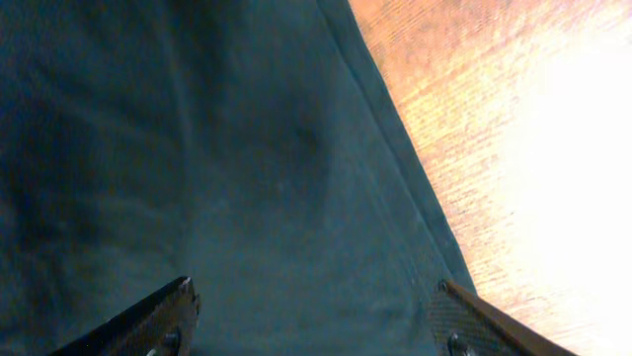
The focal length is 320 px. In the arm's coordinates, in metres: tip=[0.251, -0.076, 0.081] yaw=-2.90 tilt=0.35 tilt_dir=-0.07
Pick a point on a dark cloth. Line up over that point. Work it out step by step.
Dark cloth: at (197, 148)
Going straight down, the gripper lands at: (368, 189)
Error right in the picture ≈ -0.113 m
Error up in the picture ≈ 0.013 m
Picture right, in the arm's axes = (cos(yaw), sin(yaw)) = (cos(-2.90), sin(-2.90)) = (-0.971, -0.239)
Picture up, in the arm's axes = (-sin(yaw), cos(yaw)) = (0.239, -0.971)
Move = error right · picture right + error up · picture up = -0.113 · (-0.971, -0.239) + 0.013 · (0.239, -0.971) = (0.113, 0.014) m
New position = tip + move = (0.251, -0.076) + (0.113, 0.014) = (0.364, -0.062) m
Length of the move = √(0.113² + 0.014²) = 0.114 m
Lined up to begin with (within 0.02 m)? 0.114 ≥ 0.02, so no
